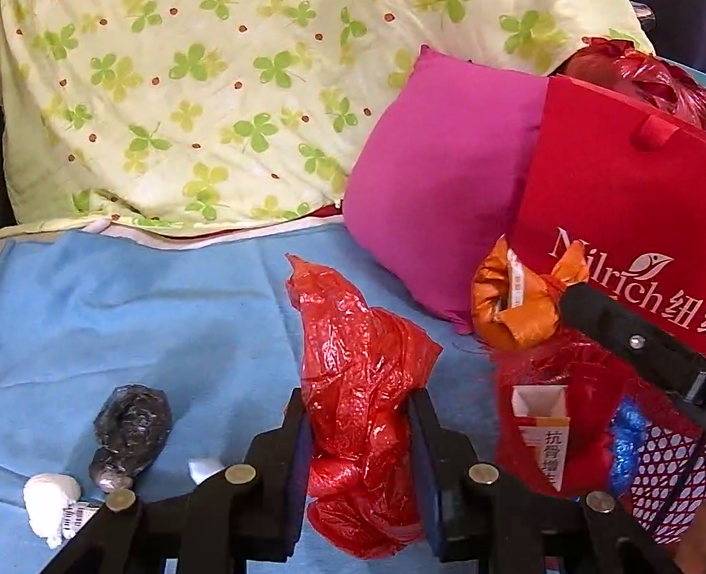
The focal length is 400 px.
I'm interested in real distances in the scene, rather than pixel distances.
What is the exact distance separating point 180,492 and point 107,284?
0.381 meters

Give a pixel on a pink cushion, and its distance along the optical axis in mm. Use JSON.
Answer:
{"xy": [440, 179], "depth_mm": 475}

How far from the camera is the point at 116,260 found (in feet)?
1.870

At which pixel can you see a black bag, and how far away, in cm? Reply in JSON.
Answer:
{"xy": [132, 430], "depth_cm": 30.6}

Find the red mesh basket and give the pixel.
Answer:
[672, 475]

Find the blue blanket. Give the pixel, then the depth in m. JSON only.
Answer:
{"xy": [132, 321], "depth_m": 0.501}

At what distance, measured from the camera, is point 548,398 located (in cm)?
27.4

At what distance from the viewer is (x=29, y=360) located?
1.366 ft

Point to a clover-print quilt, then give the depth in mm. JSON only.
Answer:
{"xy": [228, 51], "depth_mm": 767}

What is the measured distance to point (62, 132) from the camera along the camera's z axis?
0.627 meters

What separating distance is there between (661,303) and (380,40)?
2.226ft

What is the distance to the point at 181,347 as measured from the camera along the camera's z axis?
0.462 meters

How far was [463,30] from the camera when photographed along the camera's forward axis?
1.864 ft

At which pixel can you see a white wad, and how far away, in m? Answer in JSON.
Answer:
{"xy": [48, 501], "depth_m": 0.235}

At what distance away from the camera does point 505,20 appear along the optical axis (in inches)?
20.16

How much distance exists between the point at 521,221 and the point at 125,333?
51.5cm

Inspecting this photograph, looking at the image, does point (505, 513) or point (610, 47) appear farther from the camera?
point (610, 47)

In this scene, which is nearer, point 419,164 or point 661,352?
point 661,352

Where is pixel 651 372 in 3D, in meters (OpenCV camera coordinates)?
(0.104, 0.029, 0.106)

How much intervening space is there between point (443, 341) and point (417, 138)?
0.935ft

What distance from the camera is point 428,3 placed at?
1.900 feet

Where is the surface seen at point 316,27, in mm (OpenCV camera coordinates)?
(-87, -609, 779)
